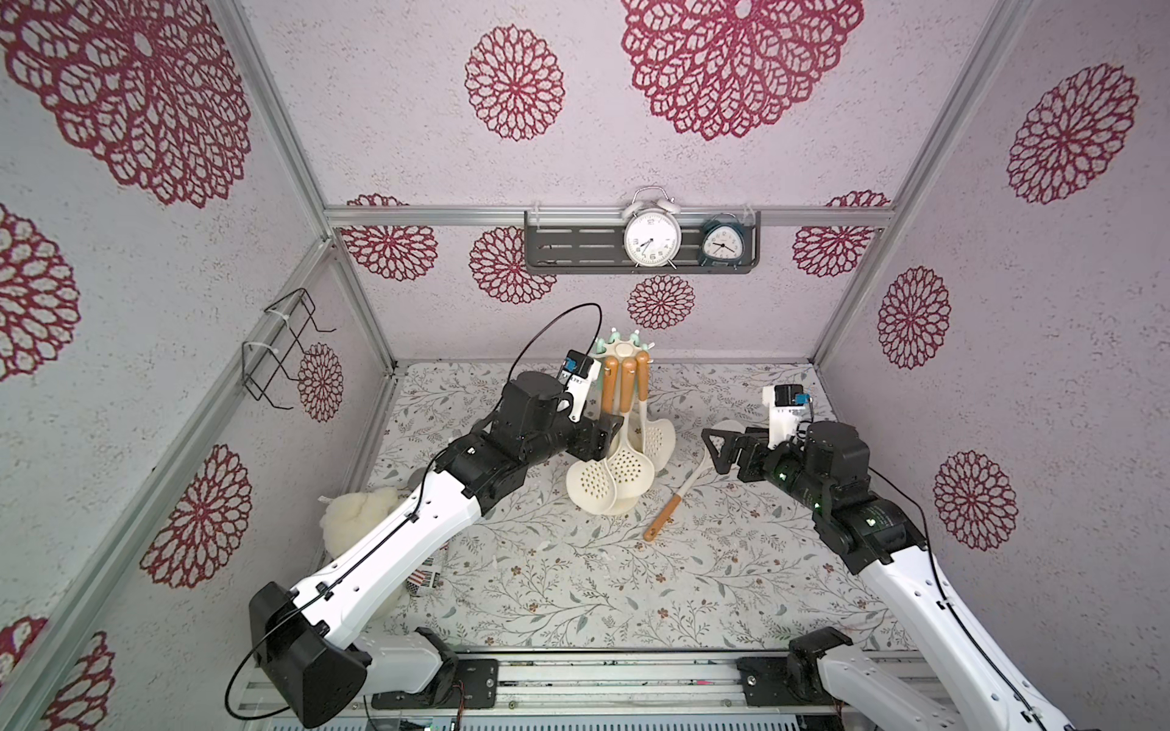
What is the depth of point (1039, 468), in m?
0.681
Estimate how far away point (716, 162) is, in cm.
88.2
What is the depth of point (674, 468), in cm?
103.0
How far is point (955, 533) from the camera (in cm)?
83.1
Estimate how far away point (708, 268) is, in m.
0.927
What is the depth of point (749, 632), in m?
0.809
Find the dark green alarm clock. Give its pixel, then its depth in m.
(724, 243), 0.915 m
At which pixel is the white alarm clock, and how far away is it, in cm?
(653, 234), 88.9 cm
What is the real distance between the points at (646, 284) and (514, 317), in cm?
34.8
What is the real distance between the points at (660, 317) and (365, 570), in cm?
94.4
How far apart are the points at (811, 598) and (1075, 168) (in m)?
0.765
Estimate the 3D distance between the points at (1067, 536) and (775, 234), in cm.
71.6
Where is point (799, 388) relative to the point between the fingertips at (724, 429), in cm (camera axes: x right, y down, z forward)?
7.0, -6.1, -10.8
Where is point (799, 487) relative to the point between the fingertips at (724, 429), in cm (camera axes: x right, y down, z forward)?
5.3, 6.8, -14.4
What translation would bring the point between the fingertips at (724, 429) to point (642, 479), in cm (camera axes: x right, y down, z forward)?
-11.2, 10.6, 15.4
